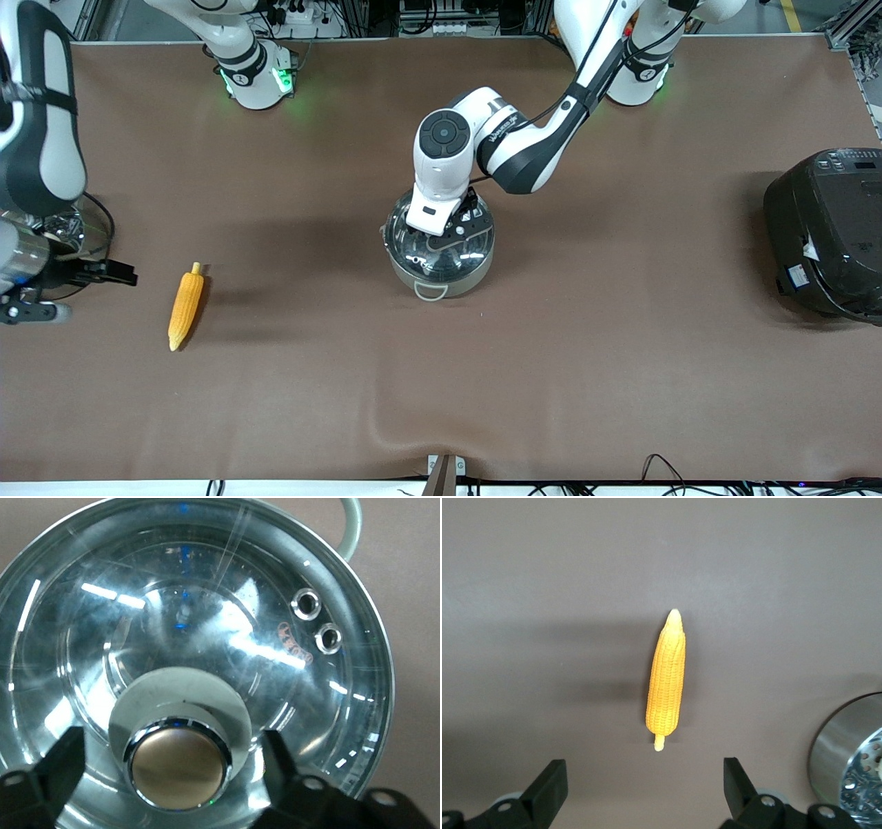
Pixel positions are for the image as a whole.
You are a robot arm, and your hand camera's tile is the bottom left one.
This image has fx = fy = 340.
What about the tan knob at pixel (x=179, y=763), within 7 centimeters of the jaw tips? Reply YES or NO.
=> YES
